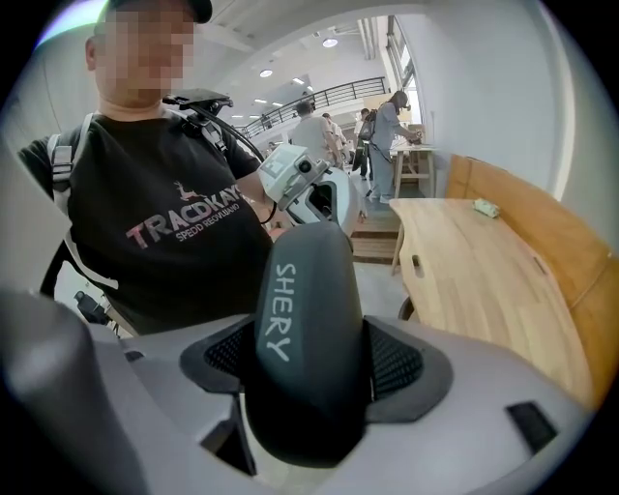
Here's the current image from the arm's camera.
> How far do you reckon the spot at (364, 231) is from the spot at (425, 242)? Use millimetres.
1077 mm
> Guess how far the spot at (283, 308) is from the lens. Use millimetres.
83 mm
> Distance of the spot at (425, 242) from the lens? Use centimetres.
54.5 cm
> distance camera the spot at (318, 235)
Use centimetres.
10.8 cm
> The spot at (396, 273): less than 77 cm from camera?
no
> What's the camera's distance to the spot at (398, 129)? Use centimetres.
129.4 cm
